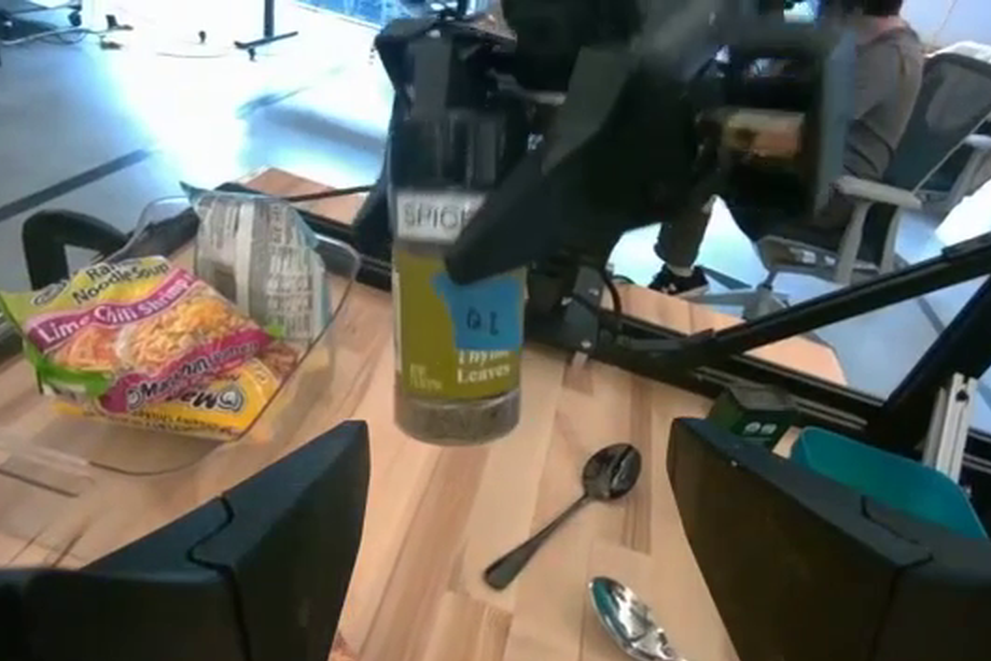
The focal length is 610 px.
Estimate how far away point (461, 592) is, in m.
0.377
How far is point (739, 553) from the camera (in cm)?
8.4
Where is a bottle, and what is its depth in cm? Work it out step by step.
Pixel: (460, 320)
Opposite edges: (451, 110), (463, 443)
Span in the image = √((463 − 451)² + (443 − 110)²) = 333 px
True span ≈ 10.1 cm
Depth = focal length × true span / span in the image = 610 × 10.1 / 333 = 18.5 cm
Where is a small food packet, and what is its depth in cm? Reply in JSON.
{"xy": [260, 262], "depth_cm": 44.2}
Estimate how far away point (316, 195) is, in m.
0.749
